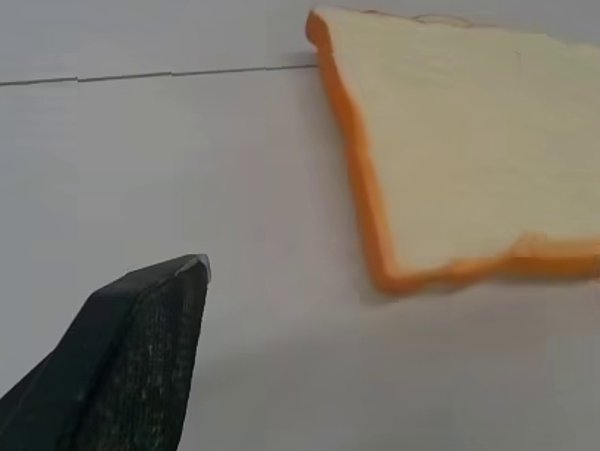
Question: Give the pixel coordinates of the bread slice. Format: JSON
Answer: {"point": [514, 144]}

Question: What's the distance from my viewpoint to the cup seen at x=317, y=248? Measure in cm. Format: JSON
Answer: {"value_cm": null}

Question: Looking at this photo, is the spot at x=451, y=65 or the spot at x=184, y=290 farther from where the picture was taken? Format: JSON
Answer: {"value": "spot at x=451, y=65"}

